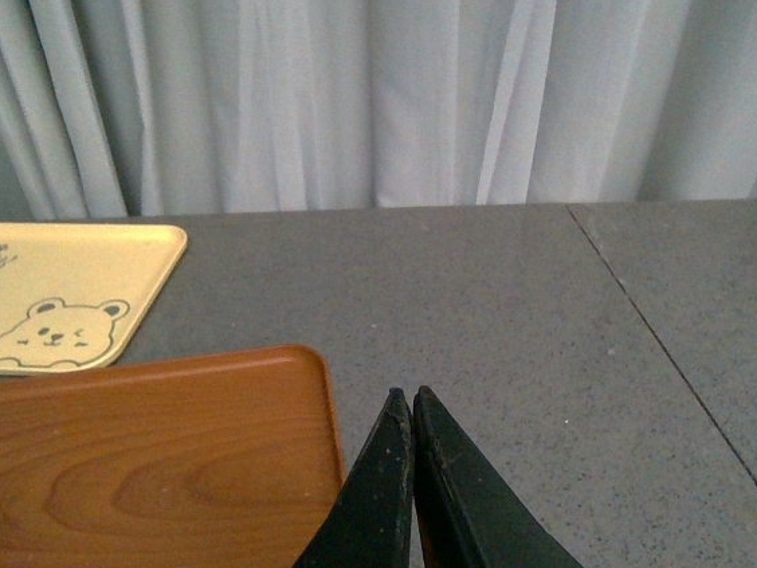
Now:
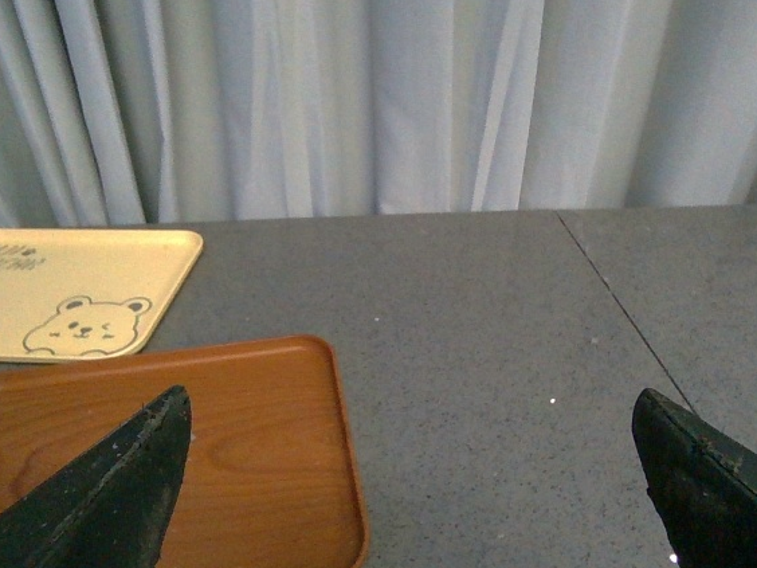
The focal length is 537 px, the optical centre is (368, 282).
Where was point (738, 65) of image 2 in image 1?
out of view
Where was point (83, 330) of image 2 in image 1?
[54, 338]
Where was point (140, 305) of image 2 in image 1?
[117, 308]
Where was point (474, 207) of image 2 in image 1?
[479, 200]
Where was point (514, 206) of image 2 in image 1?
[522, 199]
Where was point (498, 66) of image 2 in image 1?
[508, 48]
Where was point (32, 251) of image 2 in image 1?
[4, 247]
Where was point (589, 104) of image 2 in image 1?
[606, 90]
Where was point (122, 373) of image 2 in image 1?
[95, 388]
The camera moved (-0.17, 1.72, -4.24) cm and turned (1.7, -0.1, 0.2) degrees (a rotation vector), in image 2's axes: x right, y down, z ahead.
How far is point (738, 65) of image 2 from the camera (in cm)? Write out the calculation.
Match in image 1: out of view, so can't triangulate
Depth by eye ≈ 59.3 cm
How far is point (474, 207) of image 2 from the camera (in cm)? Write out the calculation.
Match in image 1: (479, 200)
Lens distortion: small
Corrected for the turn = (479, 200) rotated by (-1.7, 0.1, -0.2) degrees = (479, 216)
Disparity in y = 216 − 207 = 9 px, too small to triangulate
Depth by eye ≈ 68.9 cm
